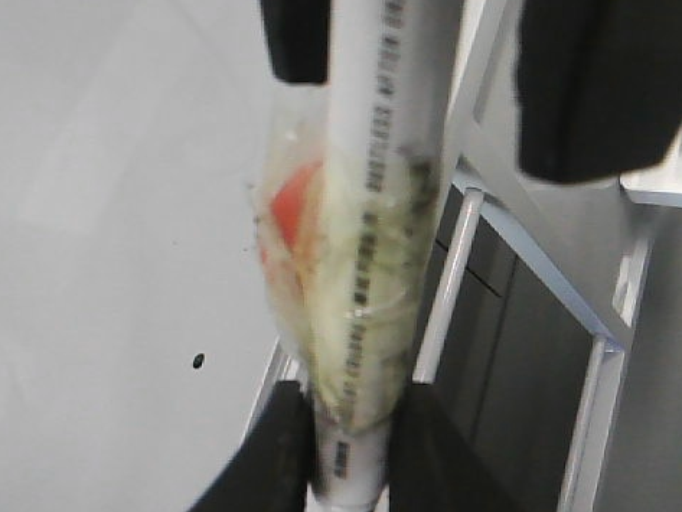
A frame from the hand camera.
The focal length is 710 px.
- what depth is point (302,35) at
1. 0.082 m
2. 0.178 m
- 1. 0.082 m
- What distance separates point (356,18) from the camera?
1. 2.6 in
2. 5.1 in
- 1. 2.6 in
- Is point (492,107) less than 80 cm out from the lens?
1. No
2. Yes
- 2. Yes
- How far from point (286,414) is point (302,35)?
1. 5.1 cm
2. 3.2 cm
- 1. 5.1 cm
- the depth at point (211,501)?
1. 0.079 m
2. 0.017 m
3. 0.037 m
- 1. 0.079 m
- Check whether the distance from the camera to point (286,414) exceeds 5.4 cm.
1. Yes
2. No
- 1. Yes
